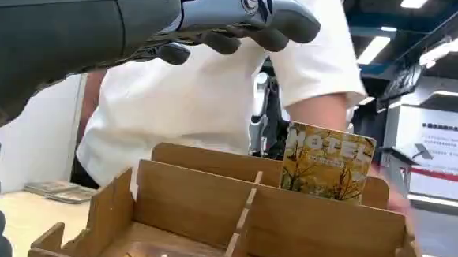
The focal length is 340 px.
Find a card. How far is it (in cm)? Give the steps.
Location: (326, 162)
Edge pixels: (283, 153), (367, 172)
Apparent size = sqrt((367 - 283)**2 + (172 - 153)**2) = 86 px
Physical size ~ 5.4 cm
Depth = focal length * physical size / apparent size = 340 * 5.4 / 86 = 21.3 cm
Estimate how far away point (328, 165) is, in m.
0.222
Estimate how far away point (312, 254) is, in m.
0.229
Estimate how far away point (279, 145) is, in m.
2.282
